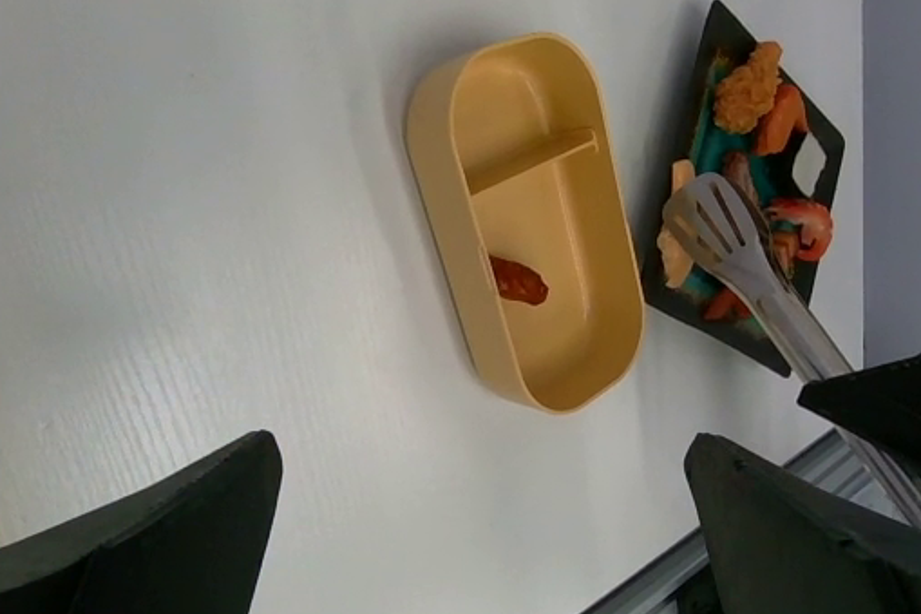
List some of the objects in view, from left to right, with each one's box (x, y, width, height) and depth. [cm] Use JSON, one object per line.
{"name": "fried chicken piece", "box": [489, 255, 59, 51], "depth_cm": 37.4}
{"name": "black square plate", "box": [641, 0, 204, 377], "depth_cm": 47.1}
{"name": "fried chicken piece", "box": [715, 42, 67, 92], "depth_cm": 46.0}
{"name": "orange shrimp", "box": [765, 197, 69, 66], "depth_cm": 55.3}

